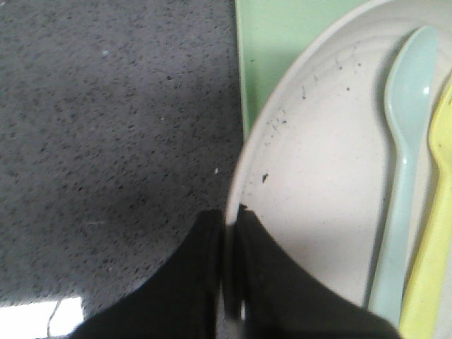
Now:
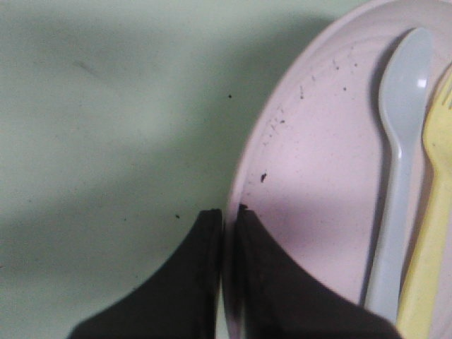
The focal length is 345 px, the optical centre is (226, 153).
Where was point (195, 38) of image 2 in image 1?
out of view
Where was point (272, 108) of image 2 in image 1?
moved
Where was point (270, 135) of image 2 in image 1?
moved
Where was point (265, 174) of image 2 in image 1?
moved
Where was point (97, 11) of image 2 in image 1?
out of view
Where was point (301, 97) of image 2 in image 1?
moved
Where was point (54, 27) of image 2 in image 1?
out of view
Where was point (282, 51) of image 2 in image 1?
out of view
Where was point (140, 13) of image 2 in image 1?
out of view
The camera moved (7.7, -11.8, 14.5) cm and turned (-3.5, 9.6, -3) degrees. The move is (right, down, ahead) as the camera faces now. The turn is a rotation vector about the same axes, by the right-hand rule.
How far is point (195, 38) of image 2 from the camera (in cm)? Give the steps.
Match in image 1: out of view, so can't triangulate
Estimated depth ≈ 18.2 cm
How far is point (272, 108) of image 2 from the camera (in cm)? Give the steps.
Match in image 1: it moved, so can't triangulate
Estimated depth ≈ 15.0 cm
